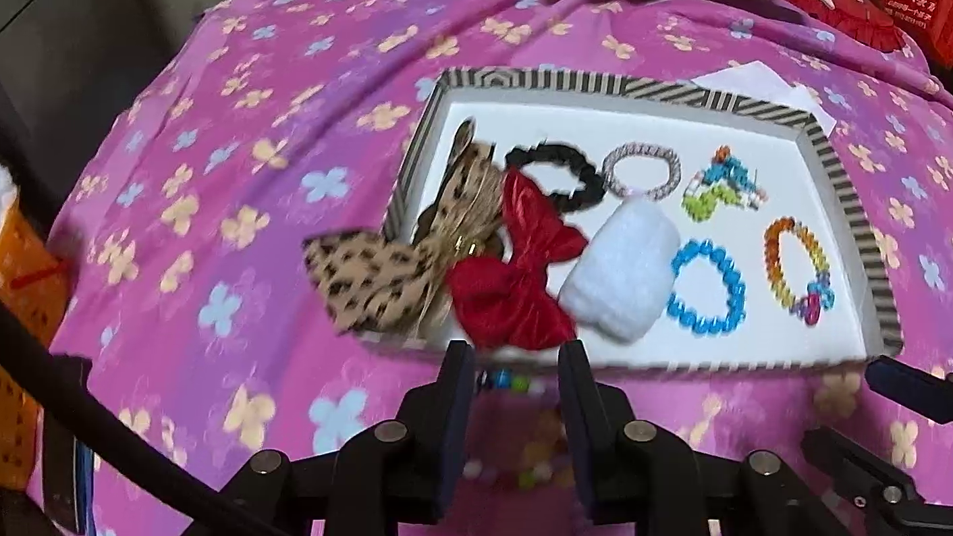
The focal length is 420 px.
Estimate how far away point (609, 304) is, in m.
0.20
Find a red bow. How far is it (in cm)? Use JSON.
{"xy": [504, 304], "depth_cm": 21.5}
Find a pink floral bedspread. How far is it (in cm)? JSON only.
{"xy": [272, 136], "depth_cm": 30.9}
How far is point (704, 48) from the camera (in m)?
0.41
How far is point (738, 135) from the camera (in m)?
0.32
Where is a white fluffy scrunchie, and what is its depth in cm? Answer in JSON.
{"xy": [617, 288], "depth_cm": 19.6}
